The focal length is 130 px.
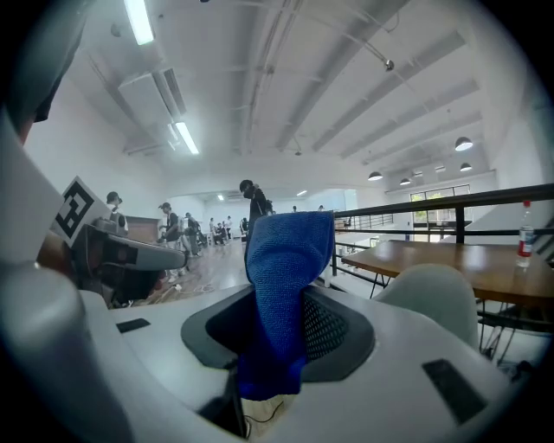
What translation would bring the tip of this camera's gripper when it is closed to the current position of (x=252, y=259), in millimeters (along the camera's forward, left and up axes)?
(-8, 13, 24)

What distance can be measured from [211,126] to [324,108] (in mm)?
2660

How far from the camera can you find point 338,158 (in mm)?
4399

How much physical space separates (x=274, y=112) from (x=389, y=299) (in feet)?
11.548

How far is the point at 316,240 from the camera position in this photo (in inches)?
3.89

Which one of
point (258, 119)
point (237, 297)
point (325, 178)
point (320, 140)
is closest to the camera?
point (237, 297)

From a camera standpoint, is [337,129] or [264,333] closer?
[264,333]

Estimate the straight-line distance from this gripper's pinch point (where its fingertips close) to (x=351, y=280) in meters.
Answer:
1.813

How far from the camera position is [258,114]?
2445 mm

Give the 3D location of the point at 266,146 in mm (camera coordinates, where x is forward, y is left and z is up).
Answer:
(3754, 359, 2352)

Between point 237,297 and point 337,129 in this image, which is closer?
point 237,297

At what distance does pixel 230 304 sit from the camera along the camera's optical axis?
0.212ft

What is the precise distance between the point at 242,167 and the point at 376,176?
4.237 meters

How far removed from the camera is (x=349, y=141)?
3547 millimetres

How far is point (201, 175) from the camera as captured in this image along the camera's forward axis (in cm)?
351.5

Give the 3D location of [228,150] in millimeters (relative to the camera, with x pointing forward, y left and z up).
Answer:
(3534, 1495, 2142)

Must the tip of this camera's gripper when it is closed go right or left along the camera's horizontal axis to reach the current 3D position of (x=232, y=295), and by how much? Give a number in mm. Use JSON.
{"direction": "left", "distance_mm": 23}

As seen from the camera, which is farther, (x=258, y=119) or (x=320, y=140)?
(x=320, y=140)

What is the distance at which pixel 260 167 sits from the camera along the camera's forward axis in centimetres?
392.8

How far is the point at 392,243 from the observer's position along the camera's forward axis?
29.08 inches

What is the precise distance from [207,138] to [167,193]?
6.763ft

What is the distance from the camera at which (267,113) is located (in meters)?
2.478

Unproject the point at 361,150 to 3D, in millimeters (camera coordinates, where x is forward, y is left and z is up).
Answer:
(3728, -2879, 2473)

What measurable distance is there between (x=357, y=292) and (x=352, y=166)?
485.6 cm

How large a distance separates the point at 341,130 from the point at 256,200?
125.48 inches

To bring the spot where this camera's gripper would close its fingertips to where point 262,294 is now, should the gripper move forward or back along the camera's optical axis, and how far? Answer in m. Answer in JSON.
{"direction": "back", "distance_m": 0.022}

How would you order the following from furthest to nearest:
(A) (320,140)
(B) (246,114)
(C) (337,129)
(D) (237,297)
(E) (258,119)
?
(A) (320,140) > (C) (337,129) > (E) (258,119) > (B) (246,114) > (D) (237,297)
